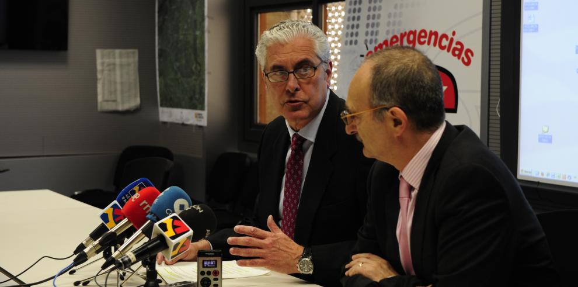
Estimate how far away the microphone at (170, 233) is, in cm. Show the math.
Edges: (120, 269), (205, 205)
True size parallel to the image plane ≈ 29.1 cm
Size in the image = √((205 - 120)² + (269 - 205)²) = 106 px
Focal length ≈ 660 px
Distance = focal length × true size / size in the image = 660 × 29.1 / 106 = 181.2 cm
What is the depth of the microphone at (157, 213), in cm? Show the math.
Edges: (102, 265), (191, 200)
True size parallel to the image plane ≈ 33.0 cm
Size in the image = √((191 - 102)² + (265 - 200)²) = 110 px
Distance = focal length × true size / size in the image = 660 × 33.0 / 110 = 198.0 cm
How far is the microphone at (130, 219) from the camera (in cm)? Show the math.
Edges: (73, 266), (160, 192)
True size parallel to the image plane ≈ 35.7 cm
Size in the image = √((160 - 73)² + (266 - 192)²) = 114 px
Distance = focal length × true size / size in the image = 660 × 35.7 / 114 = 206.7 cm
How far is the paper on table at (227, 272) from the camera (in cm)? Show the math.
Edges: (159, 275), (263, 268)
True size parallel to the image plane ≈ 36.4 cm
Size in the image = √((263 - 159)² + (275 - 268)²) = 104 px
Distance = focal length × true size / size in the image = 660 × 36.4 / 104 = 231.0 cm
